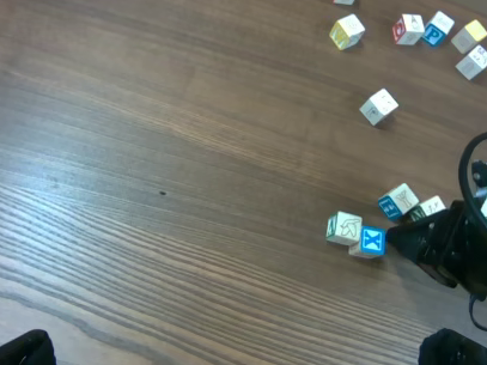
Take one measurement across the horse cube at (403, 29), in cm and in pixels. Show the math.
Physical size ≈ 4.2 cm
Opposite edges: (393, 29), (424, 29)
Size in pixels = 424 - 393 = 31 px
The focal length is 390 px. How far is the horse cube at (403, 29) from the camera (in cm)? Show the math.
Depth = focal length × physical size / size in pixels = 390 × 4.2 / 31 = 52.8 cm
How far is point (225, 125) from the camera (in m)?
0.48
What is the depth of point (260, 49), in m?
0.52
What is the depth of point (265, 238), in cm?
45.1
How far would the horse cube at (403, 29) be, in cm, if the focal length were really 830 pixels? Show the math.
Depth = focal length × physical size / size in pixels = 830 × 4.2 / 31 = 112.5 cm
